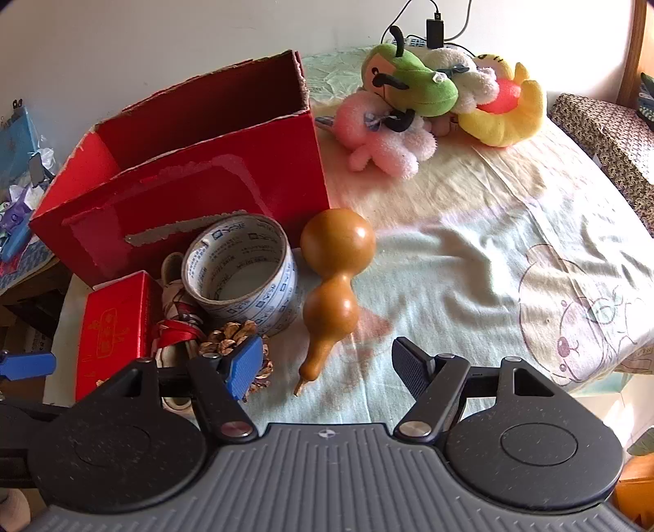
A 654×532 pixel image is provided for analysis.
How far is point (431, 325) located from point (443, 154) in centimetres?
20.5

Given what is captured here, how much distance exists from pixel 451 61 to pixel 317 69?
15.28 inches

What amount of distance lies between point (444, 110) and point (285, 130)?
17.8 centimetres

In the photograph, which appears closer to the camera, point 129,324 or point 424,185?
point 129,324

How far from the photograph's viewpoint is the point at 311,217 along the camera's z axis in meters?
0.24

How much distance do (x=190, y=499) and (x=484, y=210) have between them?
29.1cm

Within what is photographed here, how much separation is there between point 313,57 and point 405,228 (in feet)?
2.00

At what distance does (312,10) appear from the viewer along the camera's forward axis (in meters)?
0.51

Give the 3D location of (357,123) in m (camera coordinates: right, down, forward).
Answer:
(0.031, -0.146, 0.292)

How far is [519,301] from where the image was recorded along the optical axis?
198mm

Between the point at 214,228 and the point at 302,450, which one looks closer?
the point at 302,450

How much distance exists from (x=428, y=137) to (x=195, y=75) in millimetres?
615

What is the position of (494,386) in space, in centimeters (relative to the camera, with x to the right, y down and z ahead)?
(5.2, 3.8, 7.8)

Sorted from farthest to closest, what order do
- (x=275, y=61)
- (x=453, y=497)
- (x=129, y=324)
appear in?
(x=275, y=61)
(x=129, y=324)
(x=453, y=497)

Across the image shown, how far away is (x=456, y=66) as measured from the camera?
0.863 ft

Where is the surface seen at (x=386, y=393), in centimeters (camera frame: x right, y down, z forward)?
(3.8, 8.5, 18.2)

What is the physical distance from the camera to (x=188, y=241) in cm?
23.5

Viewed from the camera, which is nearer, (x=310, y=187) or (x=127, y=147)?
(x=310, y=187)

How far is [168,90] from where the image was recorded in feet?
0.87

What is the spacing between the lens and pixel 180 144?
1.081ft

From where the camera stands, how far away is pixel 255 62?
261 mm

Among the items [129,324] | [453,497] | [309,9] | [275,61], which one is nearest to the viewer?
[453,497]

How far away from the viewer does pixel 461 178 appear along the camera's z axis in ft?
0.93
